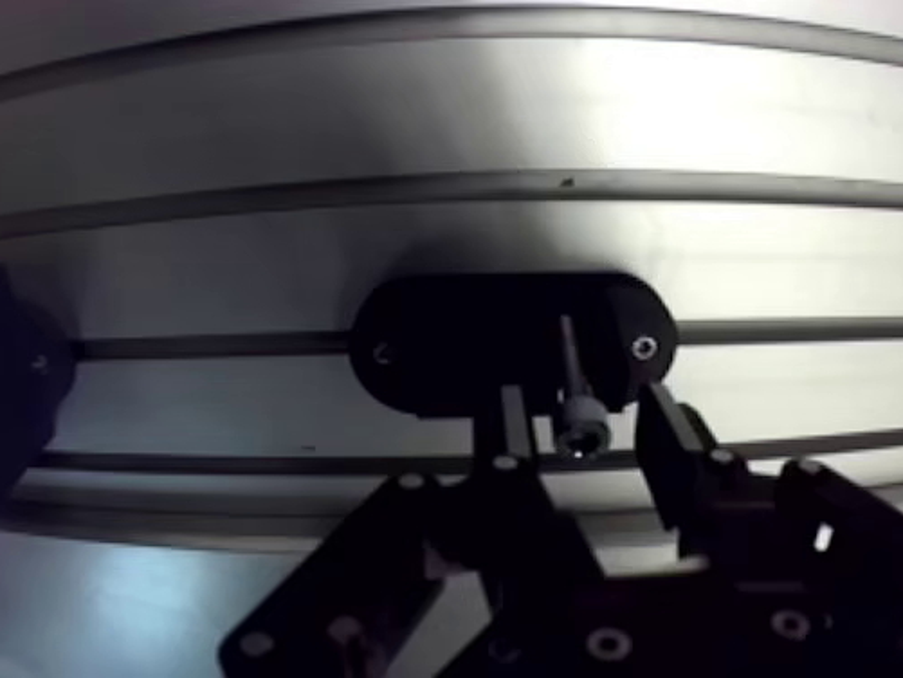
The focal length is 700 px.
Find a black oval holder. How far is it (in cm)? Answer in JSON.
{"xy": [456, 343], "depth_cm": 21.3}
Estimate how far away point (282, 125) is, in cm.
19.5
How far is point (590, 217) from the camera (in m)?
0.21
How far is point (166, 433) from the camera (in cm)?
24.3
